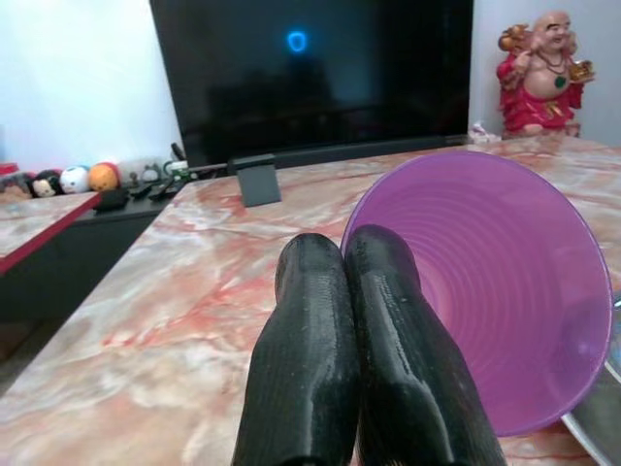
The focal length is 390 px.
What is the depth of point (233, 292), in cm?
41.0
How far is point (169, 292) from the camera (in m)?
0.43
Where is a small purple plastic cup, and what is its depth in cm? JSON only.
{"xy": [516, 282], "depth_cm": 13.7}
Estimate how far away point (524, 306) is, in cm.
13.3
